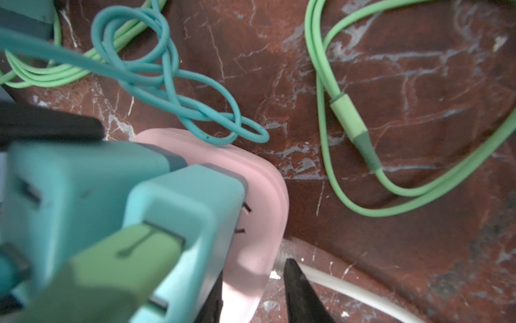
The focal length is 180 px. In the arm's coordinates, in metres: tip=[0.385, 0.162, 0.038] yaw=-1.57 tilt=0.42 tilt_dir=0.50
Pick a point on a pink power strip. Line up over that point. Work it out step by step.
Pink power strip: at (255, 246)
Where the gripper would land: (249, 266)
Offset right in the image ≈ 0.004 m
Offset up in the image ≈ 0.013 m
Image right, in the arm's axes = (cos(yaw), sin(yaw)) = (cos(-1.57), sin(-1.57)) = (0.001, -1.000)
Image up, in the arm's axes = (-sin(yaw), cos(yaw)) = (1.000, 0.001)
Move = offset right × image right + offset up × image up = 0.004 × (0.001, -1.000) + 0.013 × (1.000, 0.001) = (0.013, -0.004) m
Target = tip + move = (0.385, 0.162) + (0.013, -0.004) = (0.398, 0.158) m
Length of the move = √(0.013² + (-0.004)²) = 0.014 m
Lined up already (within 0.02 m)? 0.014 < 0.02, so yes
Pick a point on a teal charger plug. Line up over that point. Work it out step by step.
Teal charger plug: at (70, 183)
Where the gripper would land: (249, 266)
Offset right in the image ≈ -0.030 m
Offset up in the image ≈ 0.051 m
Image right, in the arm's axes = (cos(yaw), sin(yaw)) = (cos(-1.57), sin(-1.57)) = (0.001, -1.000)
Image up, in the arm's axes = (-sin(yaw), cos(yaw)) = (1.000, 0.001)
Move = offset right × image right + offset up × image up = -0.030 × (0.001, -1.000) + 0.051 × (1.000, 0.001) = (0.051, 0.030) m
Target = tip + move = (0.385, 0.162) + (0.051, 0.030) = (0.436, 0.192) m
Length of the move = √(0.051² + 0.030²) = 0.059 m
Lined up already (within 0.02 m)? 0.059 ≥ 0.02, so no
